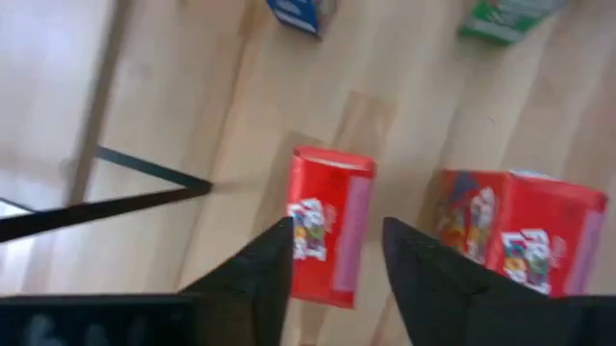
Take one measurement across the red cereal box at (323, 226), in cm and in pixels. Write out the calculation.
Physical size ≈ 7.1 cm
Opposite edges: (312, 300), (336, 151)
Size in pixels = √((336 - 312)² + (300 - 151)²) = 151 px
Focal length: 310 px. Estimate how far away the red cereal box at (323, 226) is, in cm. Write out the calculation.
Depth = focal length · physical size / size in pixels = 310 · 7.1 / 151 = 14.6 cm
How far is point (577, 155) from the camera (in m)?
0.237
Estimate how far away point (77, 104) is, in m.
0.138
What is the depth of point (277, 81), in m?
0.271
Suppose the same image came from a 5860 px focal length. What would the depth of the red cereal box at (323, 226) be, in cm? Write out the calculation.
Depth = focal length · physical size / size in pixels = 5860 · 7.1 / 151 = 275.5 cm
